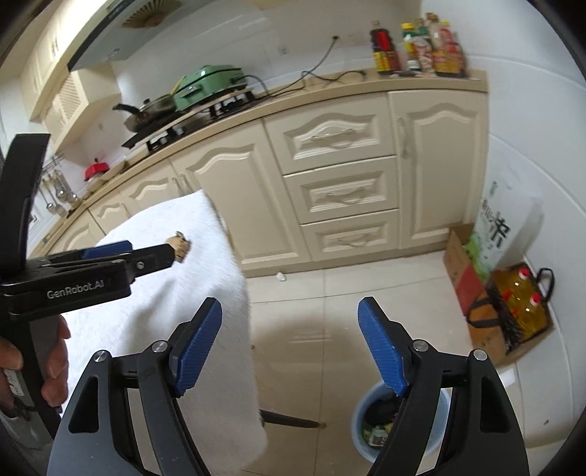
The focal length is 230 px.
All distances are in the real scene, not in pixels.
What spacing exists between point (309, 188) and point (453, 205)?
23.28 inches

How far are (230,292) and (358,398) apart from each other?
688 millimetres

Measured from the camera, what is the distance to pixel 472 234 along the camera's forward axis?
24.69 inches

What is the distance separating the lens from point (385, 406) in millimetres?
471

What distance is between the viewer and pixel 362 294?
903 mm

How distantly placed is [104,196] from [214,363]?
1204mm

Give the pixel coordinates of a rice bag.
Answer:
(502, 227)

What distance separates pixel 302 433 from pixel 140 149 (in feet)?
5.880

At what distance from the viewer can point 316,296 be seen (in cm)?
96.5

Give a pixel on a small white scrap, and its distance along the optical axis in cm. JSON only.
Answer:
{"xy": [280, 276], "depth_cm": 109.3}

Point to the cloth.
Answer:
[229, 366]

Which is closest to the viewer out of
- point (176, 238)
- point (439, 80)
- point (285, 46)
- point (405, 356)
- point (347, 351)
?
point (405, 356)

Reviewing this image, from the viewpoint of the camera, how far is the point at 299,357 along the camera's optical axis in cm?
77.2

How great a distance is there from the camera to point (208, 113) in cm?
89.6

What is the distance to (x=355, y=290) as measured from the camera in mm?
929

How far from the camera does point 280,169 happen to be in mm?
735

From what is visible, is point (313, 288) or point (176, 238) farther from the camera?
point (313, 288)

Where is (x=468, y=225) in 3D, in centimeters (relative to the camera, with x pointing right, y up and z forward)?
(77.8, 6.8, 73.8)

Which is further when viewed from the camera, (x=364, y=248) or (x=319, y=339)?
(x=364, y=248)

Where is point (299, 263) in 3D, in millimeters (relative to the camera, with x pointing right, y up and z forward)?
(53, -105, 1045)

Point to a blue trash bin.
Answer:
[370,432]
